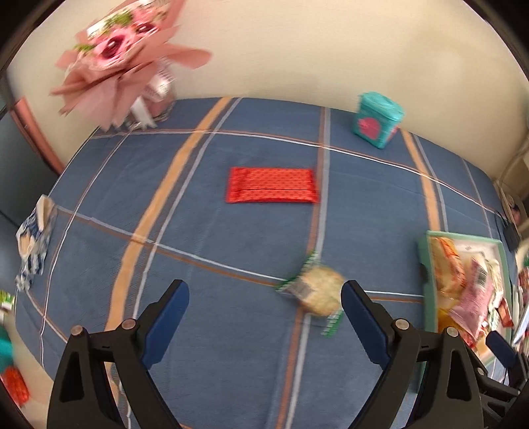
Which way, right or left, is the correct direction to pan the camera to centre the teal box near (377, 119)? Right.
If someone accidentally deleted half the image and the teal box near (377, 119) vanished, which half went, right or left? Right.
